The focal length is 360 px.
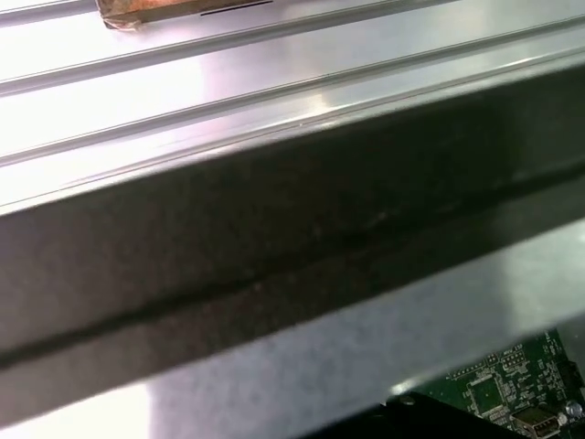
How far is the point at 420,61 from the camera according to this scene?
225mm

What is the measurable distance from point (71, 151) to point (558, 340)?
0.274 metres

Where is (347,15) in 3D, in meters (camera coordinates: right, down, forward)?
(0.035, -0.131, 0.224)

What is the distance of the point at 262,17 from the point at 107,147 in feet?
0.390

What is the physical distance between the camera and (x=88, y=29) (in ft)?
0.658

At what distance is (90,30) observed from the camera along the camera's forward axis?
0.201 metres

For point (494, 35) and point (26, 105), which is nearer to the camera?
point (26, 105)

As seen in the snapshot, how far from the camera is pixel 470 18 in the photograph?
0.235 m

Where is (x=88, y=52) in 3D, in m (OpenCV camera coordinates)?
(-0.112, -0.095, 0.198)

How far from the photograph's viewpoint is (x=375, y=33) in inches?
8.84

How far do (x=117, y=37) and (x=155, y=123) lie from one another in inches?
2.25

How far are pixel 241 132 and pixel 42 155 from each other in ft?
0.337

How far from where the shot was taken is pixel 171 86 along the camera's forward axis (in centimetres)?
20.1

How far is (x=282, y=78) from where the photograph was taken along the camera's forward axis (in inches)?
8.31

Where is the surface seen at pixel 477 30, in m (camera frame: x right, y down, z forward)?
(0.122, -0.127, 0.234)

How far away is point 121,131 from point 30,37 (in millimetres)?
74

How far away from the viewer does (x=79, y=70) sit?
0.642 ft

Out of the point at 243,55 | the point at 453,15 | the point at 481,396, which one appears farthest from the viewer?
the point at 453,15

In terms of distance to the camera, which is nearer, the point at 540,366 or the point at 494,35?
the point at 540,366

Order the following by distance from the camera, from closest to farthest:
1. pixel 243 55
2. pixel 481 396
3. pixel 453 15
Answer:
pixel 481 396 < pixel 243 55 < pixel 453 15

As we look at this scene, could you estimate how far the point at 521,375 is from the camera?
0.602ft

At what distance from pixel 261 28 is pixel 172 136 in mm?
86

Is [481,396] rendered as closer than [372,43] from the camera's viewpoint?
Yes
